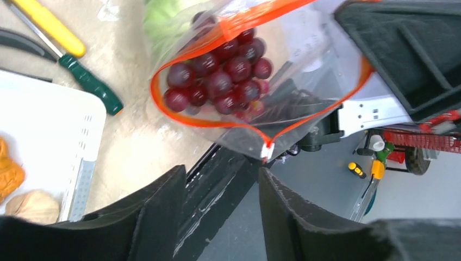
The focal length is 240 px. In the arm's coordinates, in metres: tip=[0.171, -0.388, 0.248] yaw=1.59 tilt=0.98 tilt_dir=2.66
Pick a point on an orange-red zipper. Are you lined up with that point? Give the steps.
Orange-red zipper: at (184, 119)
Spot straight below the gripper: (132, 145)
Gap right in the image ~ 0.011 m
Gap up in the image ~ 0.035 m
Image right, in the arm's axes = (cos(yaw), sin(yaw)) = (cos(1.59), sin(1.59)) = (-0.019, 1.000)
Image up, in the arm's axes = (-sin(yaw), cos(yaw)) = (-1.000, -0.019)
Move = gap right * image right + gap up * image up = 0.011 * (-0.019, 1.000) + 0.035 * (-1.000, -0.019) = (-0.035, 0.010) m
Goal = tip + move = (0.171, -0.388) + (-0.035, 0.010) = (0.136, -0.378) m
Length of the move = sqrt((-0.035)**2 + 0.010**2) = 0.036 m
Lined up (within 0.02 m)? 0.036 >= 0.02, so no
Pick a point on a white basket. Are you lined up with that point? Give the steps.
White basket: at (54, 125)
Spot straight below the gripper: (132, 145)
Gap right in the image ~ -0.090 m
Gap up in the image ~ 0.028 m
Image right, in the arm's axes = (cos(yaw), sin(yaw)) = (cos(1.59), sin(1.59)) = (-0.019, 1.000)
Image up, in the arm's axes = (-sin(yaw), cos(yaw)) = (-1.000, -0.019)
Move = gap right * image right + gap up * image up = -0.090 * (-0.019, 1.000) + 0.028 * (-1.000, -0.019) = (-0.026, -0.091) m
Goal = tip + move = (0.171, -0.388) + (-0.026, -0.091) = (0.145, -0.479) m
Length of the move = sqrt((-0.026)**2 + (-0.091)**2) = 0.095 m
Lined up (within 0.02 m)? 0.095 >= 0.02, so no
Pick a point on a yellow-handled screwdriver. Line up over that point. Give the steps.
Yellow-handled screwdriver: at (51, 27)
Spot straight below the gripper: (132, 145)
Gap right in the image ~ -0.092 m
Gap up in the image ~ 0.138 m
Image right, in the arm's axes = (cos(yaw), sin(yaw)) = (cos(1.59), sin(1.59)) = (-0.019, 1.000)
Image up, in the arm's axes = (-sin(yaw), cos(yaw)) = (-1.000, -0.019)
Move = gap right * image right + gap up * image up = -0.092 * (-0.019, 1.000) + 0.138 * (-1.000, -0.019) = (-0.136, -0.095) m
Goal = tip + move = (0.171, -0.388) + (-0.136, -0.095) = (0.035, -0.483) m
Length of the move = sqrt((-0.136)**2 + (-0.095)**2) = 0.166 m
Lined up to begin with (within 0.02 m)? 0.166 >= 0.02, so no
